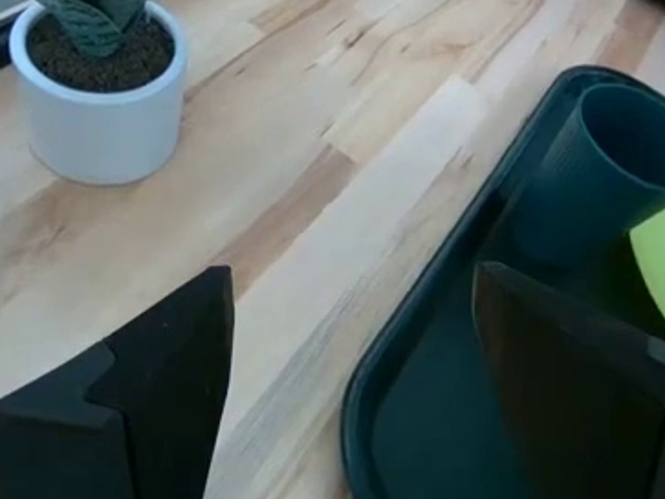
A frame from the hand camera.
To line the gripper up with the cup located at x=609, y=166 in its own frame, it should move 155 millimetres right and 41 millimetres down.
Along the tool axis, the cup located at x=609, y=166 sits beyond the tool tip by 205 millimetres.
